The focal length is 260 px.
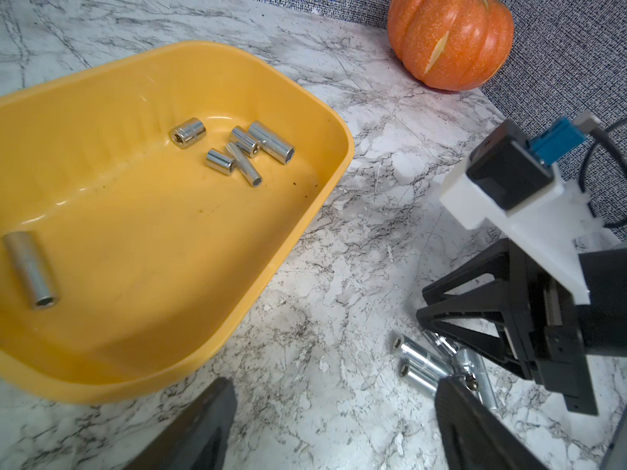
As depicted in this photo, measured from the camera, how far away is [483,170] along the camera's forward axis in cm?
11.7

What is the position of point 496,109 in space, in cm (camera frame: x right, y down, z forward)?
(37.5, -24.1, 51.6)

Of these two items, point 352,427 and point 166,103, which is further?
point 166,103

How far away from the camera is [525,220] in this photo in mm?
121

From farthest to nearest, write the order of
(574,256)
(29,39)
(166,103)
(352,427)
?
(29,39) → (166,103) → (352,427) → (574,256)

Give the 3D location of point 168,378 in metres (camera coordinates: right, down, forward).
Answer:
(-0.056, 0.053, 0.106)

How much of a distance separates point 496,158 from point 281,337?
0.158 meters

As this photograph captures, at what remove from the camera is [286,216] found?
23.0 centimetres

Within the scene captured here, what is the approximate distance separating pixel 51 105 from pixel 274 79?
149 millimetres

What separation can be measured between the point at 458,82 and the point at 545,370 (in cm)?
44.6

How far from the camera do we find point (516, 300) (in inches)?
5.45

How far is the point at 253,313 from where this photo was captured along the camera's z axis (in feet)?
0.605

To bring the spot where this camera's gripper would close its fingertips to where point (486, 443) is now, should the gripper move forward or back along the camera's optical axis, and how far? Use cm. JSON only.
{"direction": "back", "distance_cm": 3.4}

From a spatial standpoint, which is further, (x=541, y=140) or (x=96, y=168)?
(x=96, y=168)

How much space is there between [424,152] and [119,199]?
1.113 ft

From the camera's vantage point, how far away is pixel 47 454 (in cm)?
12.9

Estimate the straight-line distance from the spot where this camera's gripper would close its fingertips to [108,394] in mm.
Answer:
81

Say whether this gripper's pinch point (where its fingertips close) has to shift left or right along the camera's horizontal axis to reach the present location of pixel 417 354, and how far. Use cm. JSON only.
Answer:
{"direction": "right", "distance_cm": 7.1}

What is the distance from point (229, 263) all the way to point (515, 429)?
256mm

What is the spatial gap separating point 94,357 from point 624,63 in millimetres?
762

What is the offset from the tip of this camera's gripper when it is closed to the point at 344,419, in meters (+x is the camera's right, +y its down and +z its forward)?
(0.014, 0.061, 0.074)

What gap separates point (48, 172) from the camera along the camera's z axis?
0.556 feet

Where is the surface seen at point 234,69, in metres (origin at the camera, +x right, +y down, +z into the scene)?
(-0.069, -0.138, 0.241)

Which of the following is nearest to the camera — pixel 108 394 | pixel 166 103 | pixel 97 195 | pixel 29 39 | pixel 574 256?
pixel 108 394

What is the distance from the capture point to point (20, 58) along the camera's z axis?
0.231 metres

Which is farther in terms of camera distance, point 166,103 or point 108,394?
point 166,103

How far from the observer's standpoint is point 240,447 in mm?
147
